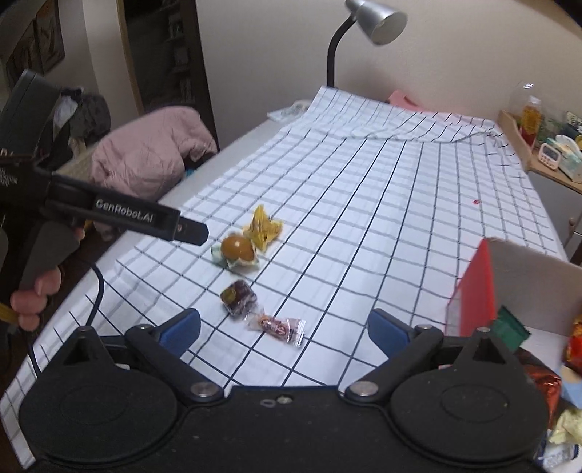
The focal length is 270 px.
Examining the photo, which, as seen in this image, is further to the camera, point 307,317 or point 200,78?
point 200,78

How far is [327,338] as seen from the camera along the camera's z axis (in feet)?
0.878

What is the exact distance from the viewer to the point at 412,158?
0.546 metres

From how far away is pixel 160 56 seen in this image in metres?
2.449

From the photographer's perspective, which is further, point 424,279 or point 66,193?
point 424,279

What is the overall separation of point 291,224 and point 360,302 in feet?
0.533

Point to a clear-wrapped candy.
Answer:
[278, 325]

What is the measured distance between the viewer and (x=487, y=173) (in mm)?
500

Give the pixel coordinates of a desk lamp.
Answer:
(374, 22)

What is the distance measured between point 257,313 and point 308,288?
6.7cm

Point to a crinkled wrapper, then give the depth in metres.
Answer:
(238, 249), 0.331 metres

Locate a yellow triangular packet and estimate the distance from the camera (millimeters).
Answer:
(263,227), 357 millimeters

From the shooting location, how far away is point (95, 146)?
1423 millimetres

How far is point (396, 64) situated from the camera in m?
0.752

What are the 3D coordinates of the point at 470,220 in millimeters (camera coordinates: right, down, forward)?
(314, -46, 382)

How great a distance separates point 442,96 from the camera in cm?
75.2

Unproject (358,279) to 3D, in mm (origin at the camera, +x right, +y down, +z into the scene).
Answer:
(88, 39, 319)

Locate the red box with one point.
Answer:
[477, 291]

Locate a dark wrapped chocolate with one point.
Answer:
[238, 297]

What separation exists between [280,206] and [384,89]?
2.486 ft

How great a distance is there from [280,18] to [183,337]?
1.141m

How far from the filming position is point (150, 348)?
7.2cm

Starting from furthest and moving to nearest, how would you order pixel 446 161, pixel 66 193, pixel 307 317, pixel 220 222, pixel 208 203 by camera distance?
pixel 446 161 > pixel 208 203 > pixel 220 222 > pixel 307 317 > pixel 66 193
